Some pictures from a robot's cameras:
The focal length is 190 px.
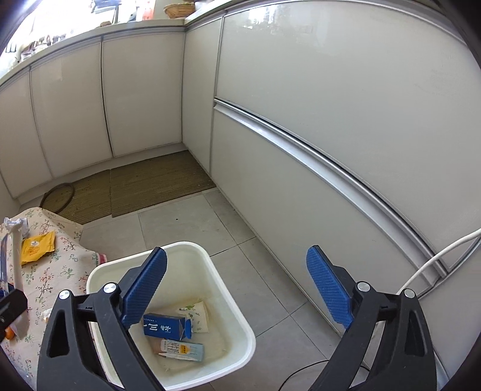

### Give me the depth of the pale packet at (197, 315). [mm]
382 millimetres.

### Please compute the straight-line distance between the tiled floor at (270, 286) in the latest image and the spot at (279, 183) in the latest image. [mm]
321 millimetres.

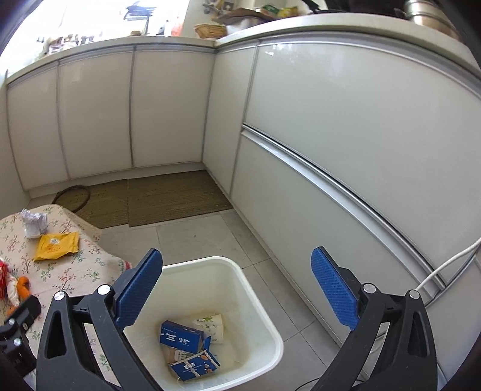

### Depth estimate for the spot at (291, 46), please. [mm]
346 millimetres.

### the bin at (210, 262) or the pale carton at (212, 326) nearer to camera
The bin.

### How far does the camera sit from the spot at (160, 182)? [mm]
957 millimetres.

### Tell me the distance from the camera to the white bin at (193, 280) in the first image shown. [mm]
349 millimetres.

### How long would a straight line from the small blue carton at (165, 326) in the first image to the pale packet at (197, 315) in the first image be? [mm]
85 millimetres.

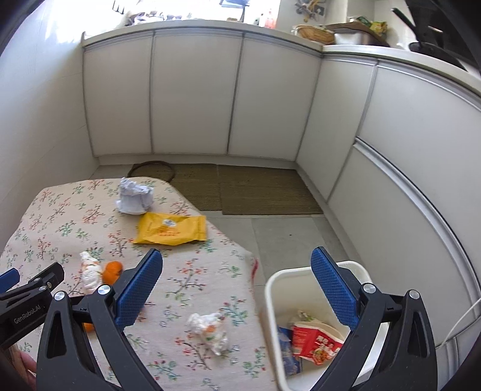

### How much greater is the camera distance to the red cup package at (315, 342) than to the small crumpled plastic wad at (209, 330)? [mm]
131 millimetres.

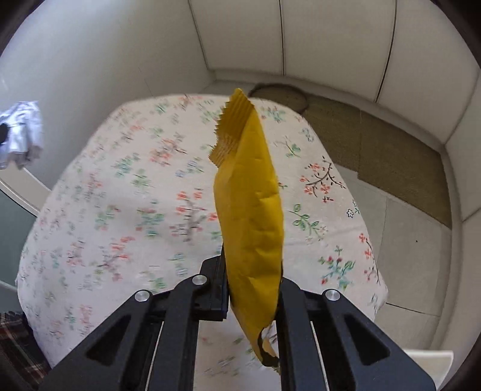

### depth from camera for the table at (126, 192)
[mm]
223 millimetres.

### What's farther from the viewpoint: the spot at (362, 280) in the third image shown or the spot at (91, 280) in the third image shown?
The spot at (362, 280) in the third image shown.

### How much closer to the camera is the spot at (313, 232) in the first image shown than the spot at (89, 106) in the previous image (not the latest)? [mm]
288 millimetres.

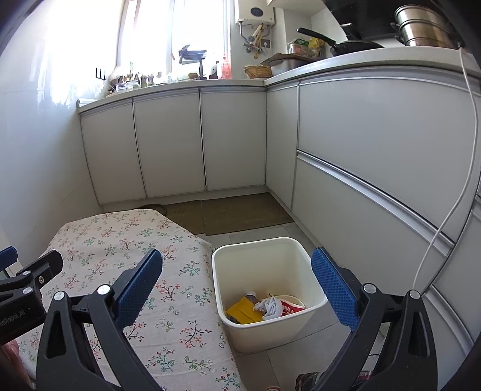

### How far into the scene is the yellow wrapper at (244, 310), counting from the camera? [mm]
442 millimetres.

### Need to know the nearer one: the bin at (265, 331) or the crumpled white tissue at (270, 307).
The bin.

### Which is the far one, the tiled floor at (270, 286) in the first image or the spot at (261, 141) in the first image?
The tiled floor at (270, 286) in the first image.

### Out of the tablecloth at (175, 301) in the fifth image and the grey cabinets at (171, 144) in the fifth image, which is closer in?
The tablecloth.

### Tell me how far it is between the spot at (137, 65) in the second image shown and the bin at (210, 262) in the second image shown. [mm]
864 millimetres.

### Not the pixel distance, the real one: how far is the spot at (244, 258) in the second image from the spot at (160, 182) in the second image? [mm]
623 millimetres.

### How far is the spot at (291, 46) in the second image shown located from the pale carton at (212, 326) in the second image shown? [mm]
751 millimetres.

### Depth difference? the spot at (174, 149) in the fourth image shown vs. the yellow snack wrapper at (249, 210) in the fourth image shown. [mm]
181 millimetres.

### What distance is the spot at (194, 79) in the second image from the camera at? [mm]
758 millimetres.

